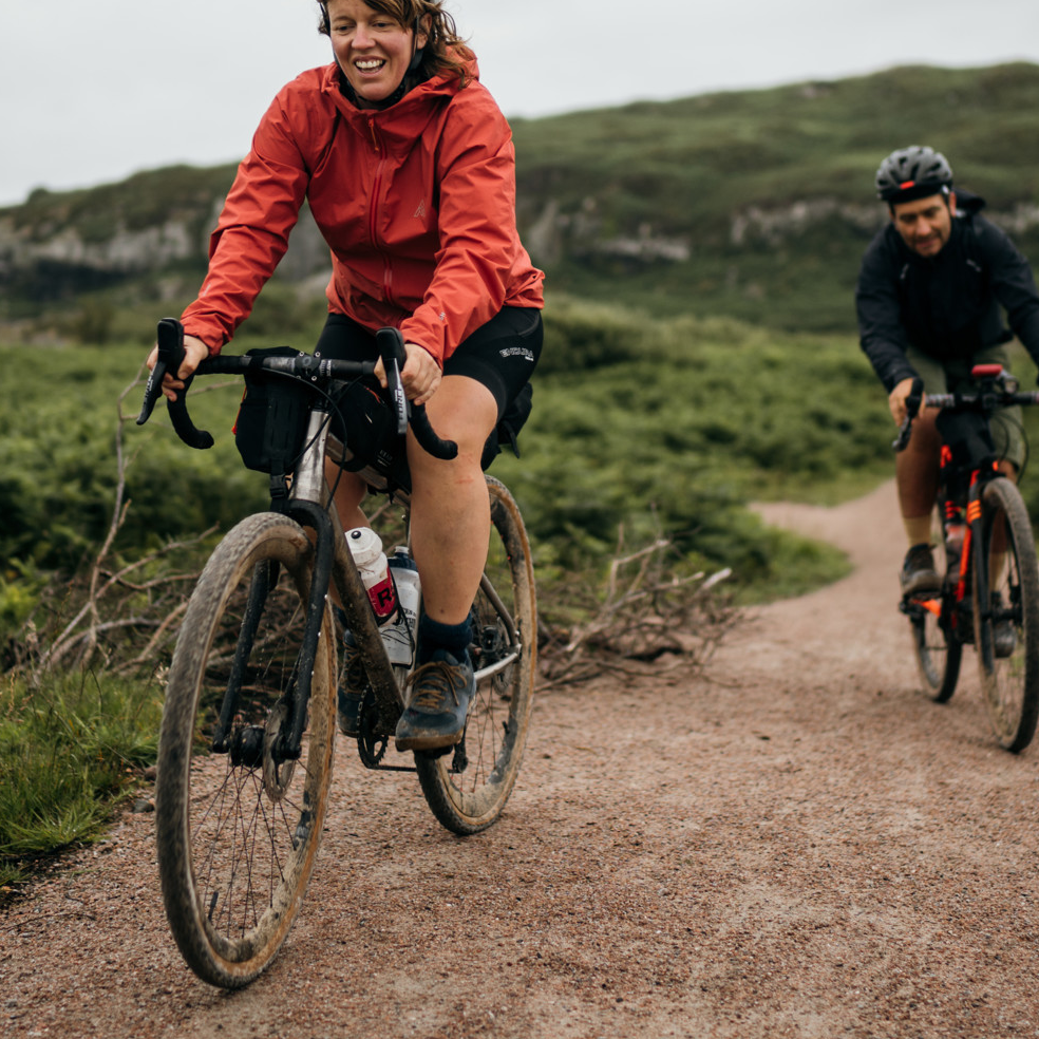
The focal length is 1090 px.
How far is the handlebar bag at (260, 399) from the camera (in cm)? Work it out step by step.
Edge pixels: (287, 346), (263, 471)
Physical span ≈ 30.4 cm
Apparent span = √((287 − 263)² + (471 − 346)²) = 127 px
Depth = focal length × physical span ÷ apparent span = 1090 × 30.4 ÷ 127 = 260.9 cm
